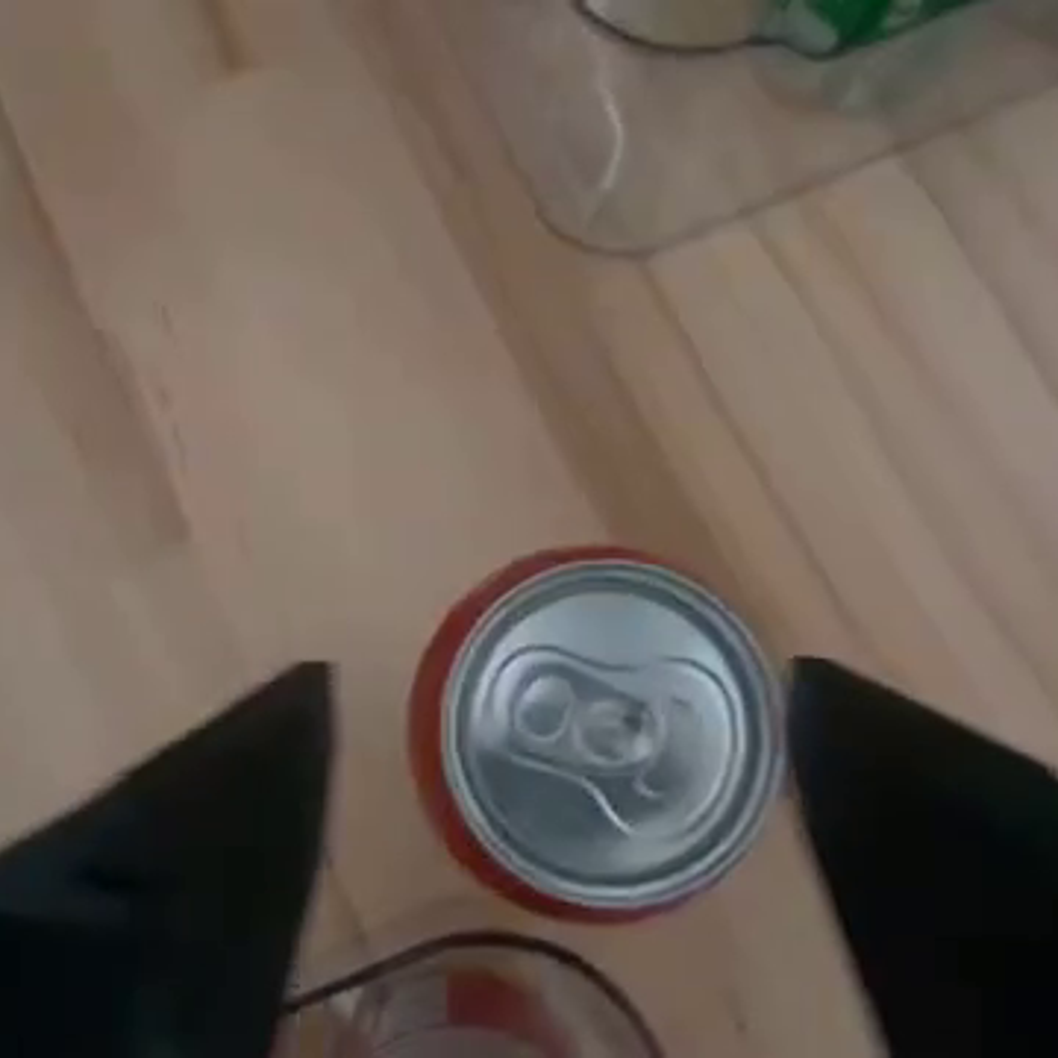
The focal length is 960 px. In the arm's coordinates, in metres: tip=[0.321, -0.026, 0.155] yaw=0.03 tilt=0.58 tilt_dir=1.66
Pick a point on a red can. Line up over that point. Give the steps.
Red can: at (603, 730)
Going straight down, the gripper lands at: (529, 706)
Gap right in the image ~ 0.012 m
Gap up in the image ~ -0.004 m
Image right, in the arm's axes = (cos(yaw), sin(yaw)) = (cos(0.03), sin(0.03)) = (1.000, 0.030)
Image up, in the arm's axes = (-sin(yaw), cos(yaw)) = (-0.030, 1.000)
Move = gap right * image right + gap up * image up = 0.012 * (1.000, 0.030) + (-0.004) * (-0.030, 1.000) = (0.012, -0.004) m
Target = tip + move = (0.321, -0.026) + (0.012, -0.004) = (0.333, -0.030) m
Length of the move = sqrt(0.012**2 + (-0.004)**2) = 0.013 m
Lined up to begin with (within 0.02 m)? 0.013 < 0.02, so yes
